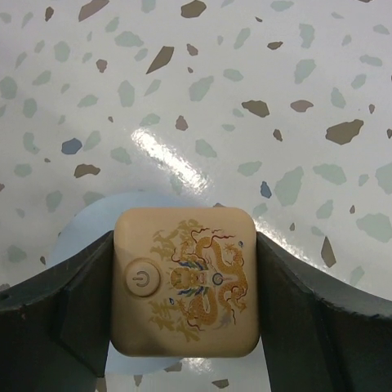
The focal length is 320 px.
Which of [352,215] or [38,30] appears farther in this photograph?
[38,30]

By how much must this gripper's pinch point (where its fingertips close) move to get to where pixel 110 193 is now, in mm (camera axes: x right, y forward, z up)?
(-54, 73, 22)

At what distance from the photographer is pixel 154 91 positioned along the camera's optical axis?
0.756 feet

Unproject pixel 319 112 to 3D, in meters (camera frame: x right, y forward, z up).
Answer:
(0.081, 0.214, 0.055)

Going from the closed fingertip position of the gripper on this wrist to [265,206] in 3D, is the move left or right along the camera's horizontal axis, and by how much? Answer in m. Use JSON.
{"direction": "right", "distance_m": 0.050}

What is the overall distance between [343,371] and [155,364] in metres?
0.152

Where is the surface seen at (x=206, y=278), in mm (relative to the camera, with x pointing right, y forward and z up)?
(4, 119, -31)

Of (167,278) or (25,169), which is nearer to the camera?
(167,278)

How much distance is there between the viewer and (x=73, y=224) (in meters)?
0.183

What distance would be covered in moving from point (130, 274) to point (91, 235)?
7.3 centimetres

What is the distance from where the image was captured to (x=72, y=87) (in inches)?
9.42

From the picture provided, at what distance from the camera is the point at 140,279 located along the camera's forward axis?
4.63 inches

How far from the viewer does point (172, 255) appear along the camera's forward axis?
0.397 ft

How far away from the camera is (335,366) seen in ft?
0.212

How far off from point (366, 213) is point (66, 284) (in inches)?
7.15

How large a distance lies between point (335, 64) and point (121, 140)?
15.5cm

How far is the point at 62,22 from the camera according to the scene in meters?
0.250

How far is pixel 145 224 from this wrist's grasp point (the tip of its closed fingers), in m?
0.031

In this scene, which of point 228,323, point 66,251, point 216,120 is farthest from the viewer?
point 216,120

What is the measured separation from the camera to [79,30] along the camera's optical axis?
24.7 centimetres

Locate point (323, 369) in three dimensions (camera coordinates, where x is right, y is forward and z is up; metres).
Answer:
(0.028, 0.069, -0.038)

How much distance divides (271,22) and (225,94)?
0.062 meters

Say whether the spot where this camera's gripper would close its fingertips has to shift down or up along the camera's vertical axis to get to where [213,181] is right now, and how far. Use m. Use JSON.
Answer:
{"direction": "up", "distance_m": 0.030}

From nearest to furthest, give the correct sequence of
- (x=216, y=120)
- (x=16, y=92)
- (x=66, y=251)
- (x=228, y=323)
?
(x=228, y=323) < (x=66, y=251) < (x=216, y=120) < (x=16, y=92)

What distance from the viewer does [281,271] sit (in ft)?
0.326
